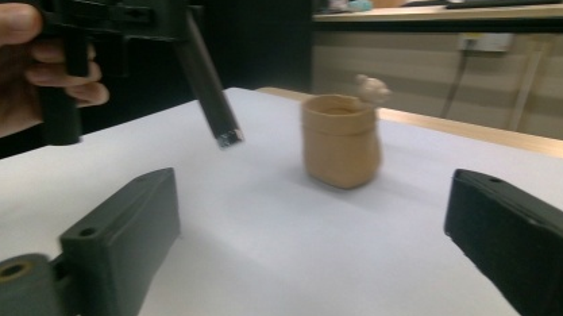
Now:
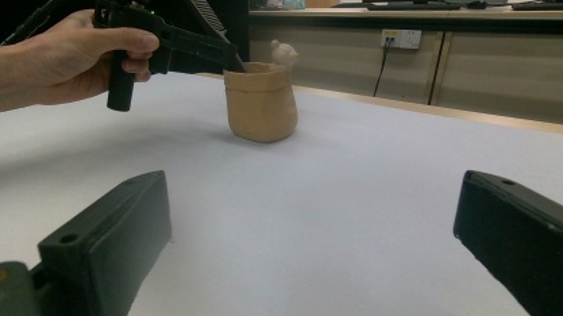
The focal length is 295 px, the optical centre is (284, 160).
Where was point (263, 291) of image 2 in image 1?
out of view
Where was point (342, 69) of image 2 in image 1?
[411, 75]
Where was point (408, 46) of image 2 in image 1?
[493, 49]
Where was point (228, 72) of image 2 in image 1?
[307, 110]
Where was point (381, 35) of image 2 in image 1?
[460, 37]
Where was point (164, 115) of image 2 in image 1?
hidden
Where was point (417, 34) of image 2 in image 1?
[507, 35]
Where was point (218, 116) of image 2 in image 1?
[289, 148]
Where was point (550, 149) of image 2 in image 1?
out of view
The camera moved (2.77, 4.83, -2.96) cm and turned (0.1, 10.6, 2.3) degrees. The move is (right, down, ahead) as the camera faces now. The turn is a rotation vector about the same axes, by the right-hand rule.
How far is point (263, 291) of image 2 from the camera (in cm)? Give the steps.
In image 1: out of view, so can't triangulate
Depth ≈ 17.0 cm
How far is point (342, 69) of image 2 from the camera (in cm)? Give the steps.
In image 1: (411, 75)
Lens distortion: small
Without the rotation = (411, 75) rotated by (-0.1, -10.6, -2.3) degrees = (347, 77)
Shift in y = 77 - 69 = 8 px, too small to triangulate
Depth ≈ 154.3 cm
